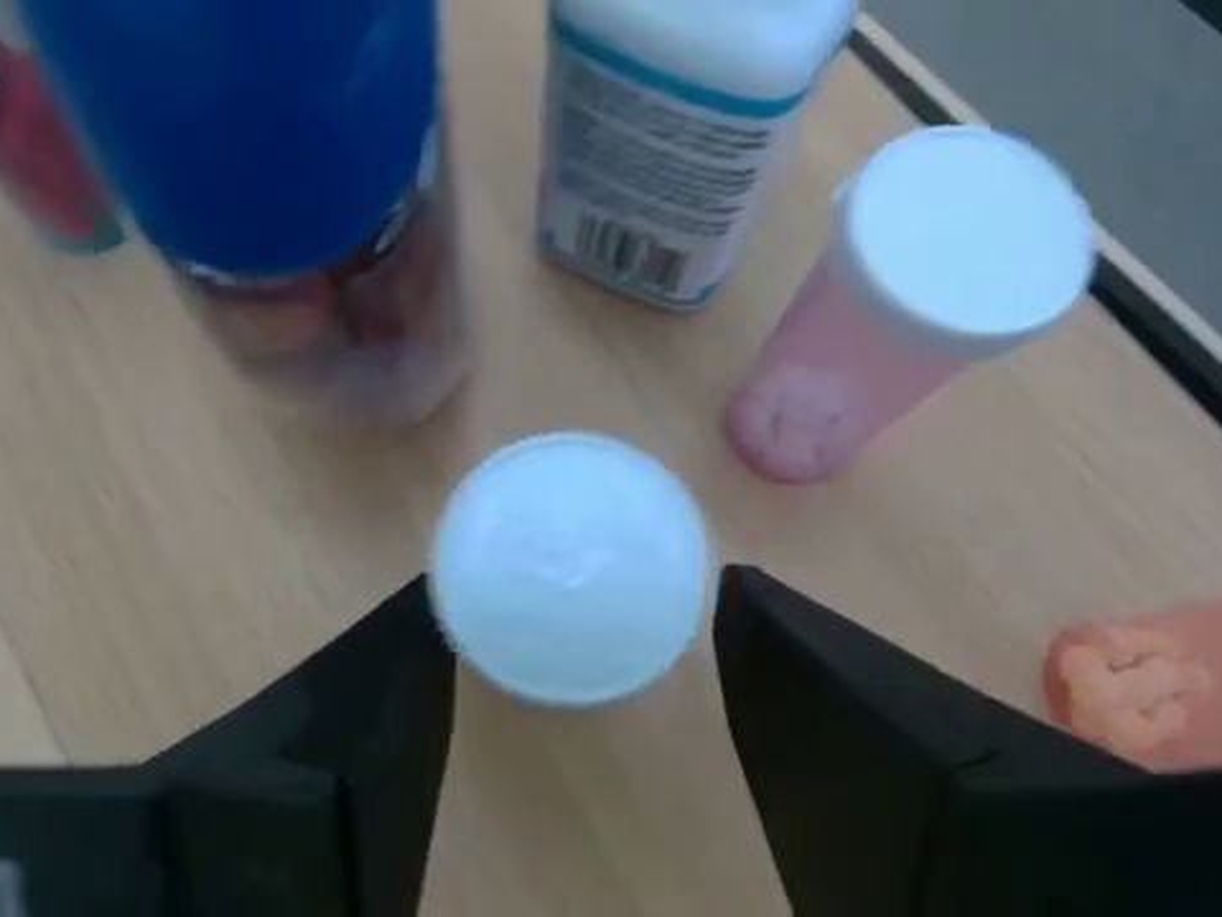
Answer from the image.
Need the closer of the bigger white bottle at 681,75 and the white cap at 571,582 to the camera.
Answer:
white cap
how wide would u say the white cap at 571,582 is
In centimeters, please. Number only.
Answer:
2.5
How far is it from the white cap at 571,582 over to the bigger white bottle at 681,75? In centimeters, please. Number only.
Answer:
6.7
